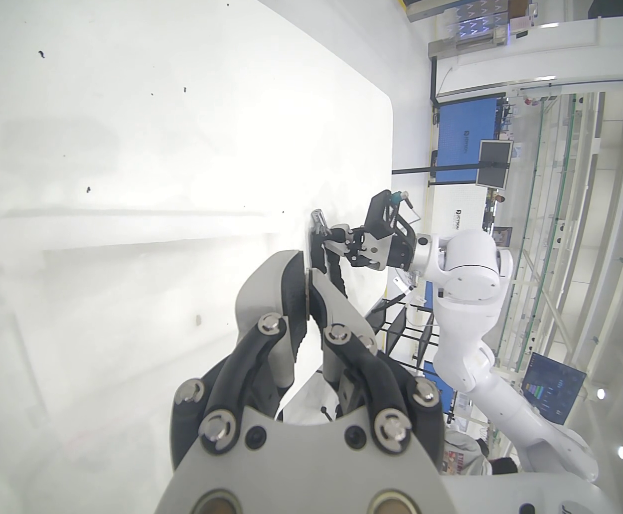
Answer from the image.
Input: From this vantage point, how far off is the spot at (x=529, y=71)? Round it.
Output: 299 cm
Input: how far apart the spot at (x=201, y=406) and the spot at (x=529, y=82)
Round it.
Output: 481 cm
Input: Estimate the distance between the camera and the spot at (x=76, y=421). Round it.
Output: 17 cm
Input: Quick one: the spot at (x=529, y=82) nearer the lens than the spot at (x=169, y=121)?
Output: no
